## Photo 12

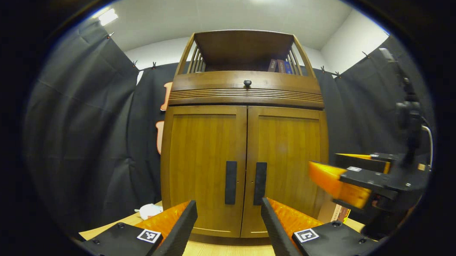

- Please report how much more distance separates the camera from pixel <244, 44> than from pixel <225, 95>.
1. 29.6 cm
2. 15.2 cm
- 1
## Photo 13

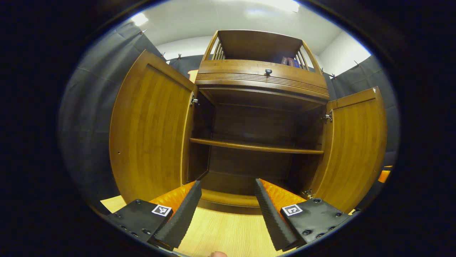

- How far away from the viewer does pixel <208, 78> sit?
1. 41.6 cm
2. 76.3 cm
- 1
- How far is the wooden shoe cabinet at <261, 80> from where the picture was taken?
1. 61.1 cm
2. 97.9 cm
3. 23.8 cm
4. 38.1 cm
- 4
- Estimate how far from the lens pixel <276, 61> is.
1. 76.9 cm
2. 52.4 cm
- 1
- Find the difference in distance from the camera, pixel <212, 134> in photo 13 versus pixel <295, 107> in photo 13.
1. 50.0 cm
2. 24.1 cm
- 2
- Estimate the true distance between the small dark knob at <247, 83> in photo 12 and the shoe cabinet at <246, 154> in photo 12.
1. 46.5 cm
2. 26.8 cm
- 2
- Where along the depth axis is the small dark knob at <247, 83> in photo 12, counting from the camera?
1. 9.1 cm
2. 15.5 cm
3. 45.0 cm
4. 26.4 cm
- 3
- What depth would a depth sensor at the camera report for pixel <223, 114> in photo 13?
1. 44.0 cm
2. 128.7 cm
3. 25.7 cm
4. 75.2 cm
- 4
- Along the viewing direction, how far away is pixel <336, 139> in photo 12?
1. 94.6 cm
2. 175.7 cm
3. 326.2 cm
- 1
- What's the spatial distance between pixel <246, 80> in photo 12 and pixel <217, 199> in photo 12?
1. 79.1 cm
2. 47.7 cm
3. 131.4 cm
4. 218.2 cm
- 2
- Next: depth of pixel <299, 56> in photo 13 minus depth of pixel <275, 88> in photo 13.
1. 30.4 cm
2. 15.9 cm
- 2
